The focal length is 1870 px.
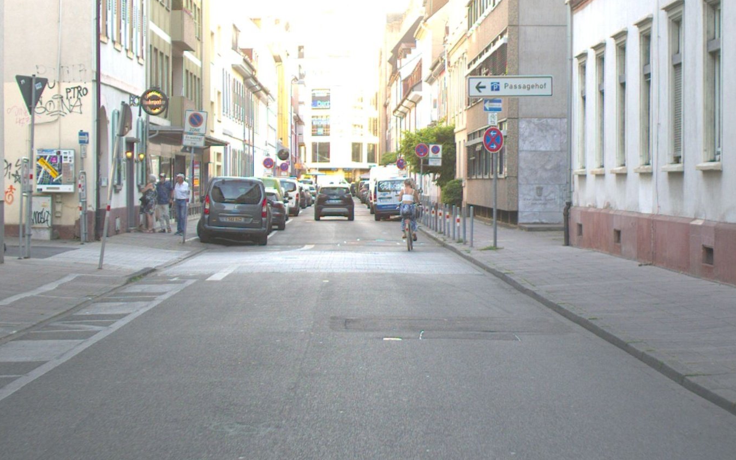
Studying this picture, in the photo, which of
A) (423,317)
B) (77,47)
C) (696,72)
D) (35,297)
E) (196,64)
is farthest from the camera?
(196,64)

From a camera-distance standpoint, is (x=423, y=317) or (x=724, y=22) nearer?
(x=423, y=317)

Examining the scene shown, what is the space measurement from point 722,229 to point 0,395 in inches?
620

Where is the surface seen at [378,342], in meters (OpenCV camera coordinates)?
(0.10, 1.13, 18.83)

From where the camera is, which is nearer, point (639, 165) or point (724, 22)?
point (724, 22)

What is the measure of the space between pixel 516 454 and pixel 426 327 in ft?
32.5

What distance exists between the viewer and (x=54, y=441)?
11.5 m

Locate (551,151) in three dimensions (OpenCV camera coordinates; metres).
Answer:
(6.07, -2.58, 61.86)

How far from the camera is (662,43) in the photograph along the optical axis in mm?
34007

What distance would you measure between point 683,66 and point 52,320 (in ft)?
43.1

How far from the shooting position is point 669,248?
3226 centimetres

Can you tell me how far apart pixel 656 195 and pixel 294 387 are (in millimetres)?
20697

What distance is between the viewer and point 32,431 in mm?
11972

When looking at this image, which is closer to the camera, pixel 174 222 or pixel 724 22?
pixel 724 22

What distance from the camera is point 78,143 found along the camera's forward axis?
4552 centimetres

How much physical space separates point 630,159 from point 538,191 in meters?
24.4

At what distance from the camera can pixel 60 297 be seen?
26.7 meters

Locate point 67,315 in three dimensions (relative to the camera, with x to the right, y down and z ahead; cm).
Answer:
(-375, 106, 2339)

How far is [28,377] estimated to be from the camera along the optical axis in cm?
1563

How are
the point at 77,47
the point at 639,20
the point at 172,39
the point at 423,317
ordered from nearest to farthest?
the point at 423,317 → the point at 639,20 → the point at 77,47 → the point at 172,39

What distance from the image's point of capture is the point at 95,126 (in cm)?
4551

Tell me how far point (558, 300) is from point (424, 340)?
658 cm

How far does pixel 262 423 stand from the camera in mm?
12130
